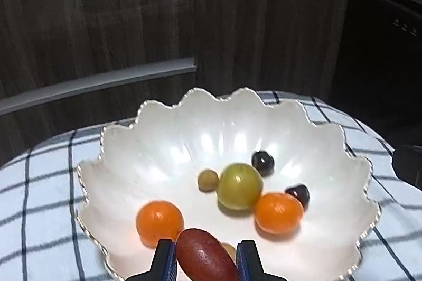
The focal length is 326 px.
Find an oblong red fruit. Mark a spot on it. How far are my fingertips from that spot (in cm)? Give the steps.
Where the fingertips would meet: at (205, 252), depth ~ 13.1 cm
Oblong red fruit: at (206, 267), depth ~ 11.1 cm
Ahead = object depth - fingertip depth = 11.1 - 13.1 = -2.0 cm
Right of the fingertips ~ 0.1 cm
Down from the fingertips ~ 0.0 cm
Distance = sqrt(ahead**2 + right**2 + down**2) = sqrt((-2.0)**2 + 0.1**2 + 0.0**2) = 2.0 cm
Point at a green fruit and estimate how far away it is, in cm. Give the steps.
Location: (239, 185)
Opposite edges: (233, 211), (246, 163)
Span in pixels = sqrt((246 - 233)**2 + (211 - 163)**2) = 50 px
Real span ~ 4.8 cm
Distance from the camera = focal length * real span / span in pixels = 326 * 4.8 / 50 = 31.3 cm
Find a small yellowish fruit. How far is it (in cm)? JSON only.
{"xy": [208, 180], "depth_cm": 34.4}
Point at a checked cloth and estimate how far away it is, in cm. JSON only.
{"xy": [25, 208], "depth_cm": 33.4}
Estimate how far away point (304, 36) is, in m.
0.784
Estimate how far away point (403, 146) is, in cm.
14.4
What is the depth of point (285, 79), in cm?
86.3
